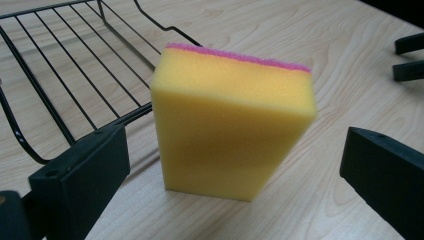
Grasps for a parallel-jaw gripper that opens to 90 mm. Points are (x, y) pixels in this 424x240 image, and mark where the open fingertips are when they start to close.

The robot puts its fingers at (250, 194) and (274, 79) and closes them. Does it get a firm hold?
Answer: Yes

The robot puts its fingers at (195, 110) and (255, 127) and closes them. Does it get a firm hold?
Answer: No

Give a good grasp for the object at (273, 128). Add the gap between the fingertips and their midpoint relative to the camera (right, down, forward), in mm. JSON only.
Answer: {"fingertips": [[146, 101], [305, 136]], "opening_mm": 87, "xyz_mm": [7, -1, 116]}

